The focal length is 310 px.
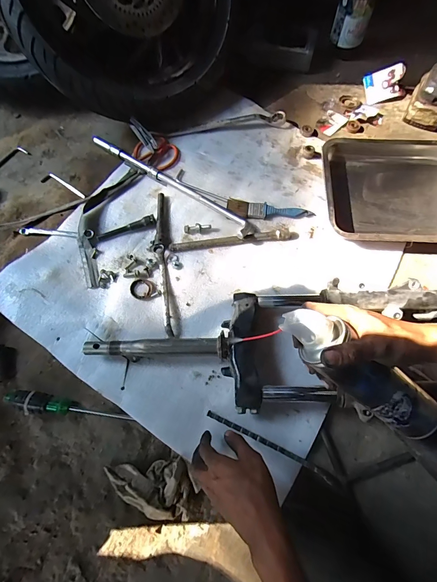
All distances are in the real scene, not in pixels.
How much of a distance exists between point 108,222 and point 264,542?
2.014 feet

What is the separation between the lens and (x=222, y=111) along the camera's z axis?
766mm

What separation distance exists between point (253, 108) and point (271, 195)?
0.860ft

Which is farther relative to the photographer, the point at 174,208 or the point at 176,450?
the point at 174,208

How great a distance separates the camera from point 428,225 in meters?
0.65

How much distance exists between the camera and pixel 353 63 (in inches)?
32.00

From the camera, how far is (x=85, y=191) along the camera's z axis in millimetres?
710

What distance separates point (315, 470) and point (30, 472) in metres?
0.45

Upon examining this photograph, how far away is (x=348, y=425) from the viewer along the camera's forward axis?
1.728 feet

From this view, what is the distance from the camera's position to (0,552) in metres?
0.47

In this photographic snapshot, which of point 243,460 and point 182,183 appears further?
point 182,183

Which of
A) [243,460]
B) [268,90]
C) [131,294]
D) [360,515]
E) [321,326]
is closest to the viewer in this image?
[321,326]

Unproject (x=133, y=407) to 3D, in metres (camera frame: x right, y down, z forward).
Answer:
(-0.145, 0.199, 0.539)

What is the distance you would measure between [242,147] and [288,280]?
0.35m

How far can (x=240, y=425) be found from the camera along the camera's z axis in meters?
0.52

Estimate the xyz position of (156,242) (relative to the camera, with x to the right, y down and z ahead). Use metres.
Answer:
(-0.128, -0.100, 0.652)

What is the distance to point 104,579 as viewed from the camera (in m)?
0.45

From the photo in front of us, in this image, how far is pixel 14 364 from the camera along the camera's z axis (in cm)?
58.0

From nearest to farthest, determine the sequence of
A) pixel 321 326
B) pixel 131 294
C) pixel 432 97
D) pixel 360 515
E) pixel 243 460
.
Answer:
pixel 321 326 → pixel 243 460 → pixel 360 515 → pixel 131 294 → pixel 432 97

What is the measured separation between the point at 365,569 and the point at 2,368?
2.125ft

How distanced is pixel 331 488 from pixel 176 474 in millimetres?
241

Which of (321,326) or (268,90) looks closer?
(321,326)

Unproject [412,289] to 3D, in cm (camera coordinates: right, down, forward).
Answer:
(33.9, -0.3, 54.9)
